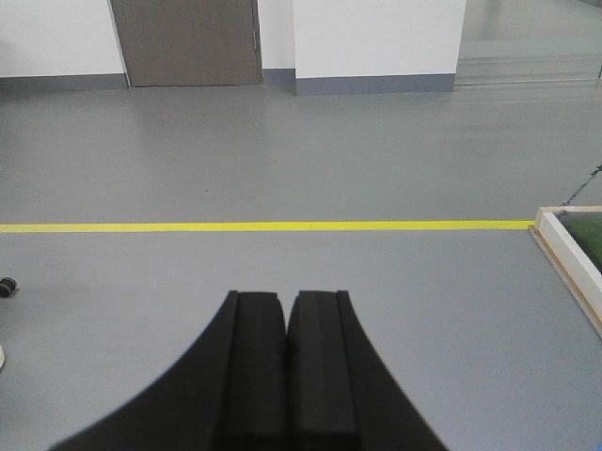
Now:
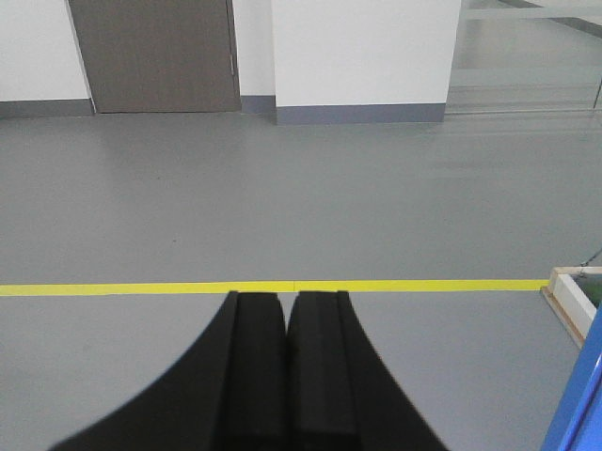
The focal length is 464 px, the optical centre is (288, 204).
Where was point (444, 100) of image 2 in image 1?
[454, 70]
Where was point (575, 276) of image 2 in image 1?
[557, 214]
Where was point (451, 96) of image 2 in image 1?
[461, 68]
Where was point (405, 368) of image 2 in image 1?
[404, 285]
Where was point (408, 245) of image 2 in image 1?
[413, 194]
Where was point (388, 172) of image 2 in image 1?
[399, 135]
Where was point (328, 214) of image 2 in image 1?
[342, 170]
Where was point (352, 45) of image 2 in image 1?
[367, 19]
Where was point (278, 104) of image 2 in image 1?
[298, 76]
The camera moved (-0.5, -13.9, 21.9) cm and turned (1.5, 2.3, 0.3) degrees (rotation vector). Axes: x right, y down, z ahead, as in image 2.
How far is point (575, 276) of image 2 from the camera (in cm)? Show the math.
In image 1: (557, 214)
Lens distortion: small
Without the rotation = (557, 214) rotated by (-1.5, -2.3, -0.3) degrees = (533, 224)
Shift in y = 224 − 276 = -52 px
Pixels from centre = 224 − 204 = 20 px
Depth = (focal length × move down − pixels from centre × move ahead) ÷ shift = (464 × (-13.9) − 20 × 21.9) ÷ (-52) = (-6449.6 − 438) ÷ (-52) = -6887.6 ÷ (-52) = 132.5 cm
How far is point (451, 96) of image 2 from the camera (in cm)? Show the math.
In image 1: (461, 68)
Lens distortion: small
Without the rotation = (461, 68) rotated by (-1.5, -2.3, -0.3) degrees = (438, 82)
Shift in y = 82 − 96 = -14 px
Pixels from centre = 82 − 204 = -122 px
Depth = (focal length × move down − pixels from centre × move ahead) ÷ shift = (464 × (-13.9) − (-122) × 21.9) ÷ (-14) = (-6449.6 − (-2671.8)) ÷ (-14) = -3777.8 ÷ (-14) = 269.8 cm
